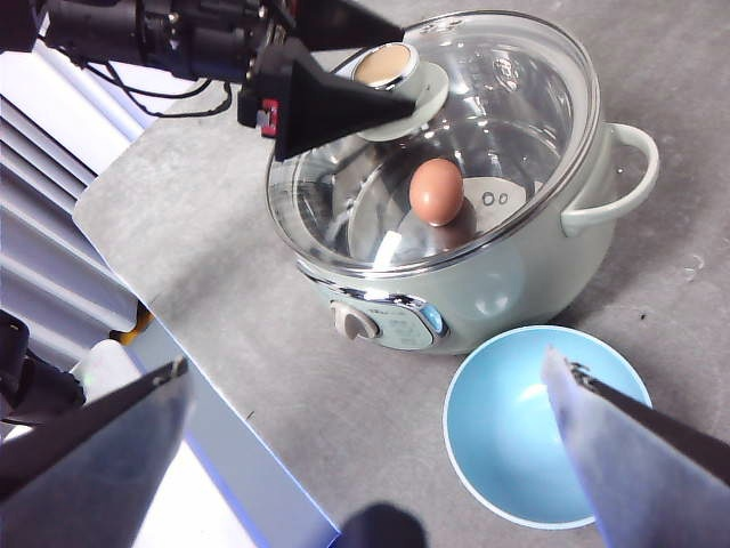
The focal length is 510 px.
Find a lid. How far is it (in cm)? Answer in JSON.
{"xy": [502, 93], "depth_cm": 39.1}
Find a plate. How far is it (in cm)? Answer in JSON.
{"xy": [535, 424], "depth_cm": 34.7}
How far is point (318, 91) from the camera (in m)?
0.291
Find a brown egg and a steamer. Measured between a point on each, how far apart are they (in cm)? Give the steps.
Brown egg: pixel (437, 188), depth ≈ 38.3 cm
Steamer: pixel (513, 274), depth ≈ 31.1 cm
Gap in the image plane ≈ 7.4 cm
Depth gap = 38.3 - 31.1 = 7.2 cm
Straight-line distance = sqrt(gap in the image plane^2 + depth gap^2) = sqrt(7.4^2 + 7.2^2) = 10.3 cm
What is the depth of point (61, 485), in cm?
8.0
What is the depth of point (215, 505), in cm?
42.5
